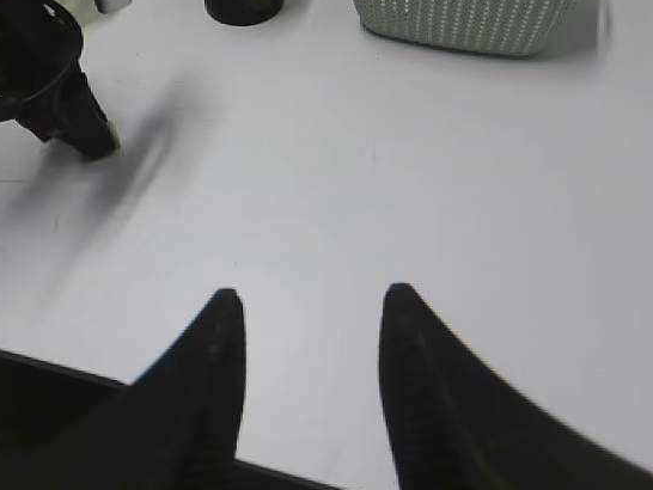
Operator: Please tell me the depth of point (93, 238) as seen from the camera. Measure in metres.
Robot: about 0.398 m
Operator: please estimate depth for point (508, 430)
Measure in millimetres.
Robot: about 73 mm
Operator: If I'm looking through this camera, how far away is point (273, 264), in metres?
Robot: about 0.381 m
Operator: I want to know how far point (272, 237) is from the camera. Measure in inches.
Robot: about 15.5 in
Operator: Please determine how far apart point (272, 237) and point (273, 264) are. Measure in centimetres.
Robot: about 2.2 cm
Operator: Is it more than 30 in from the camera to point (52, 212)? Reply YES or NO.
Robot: NO
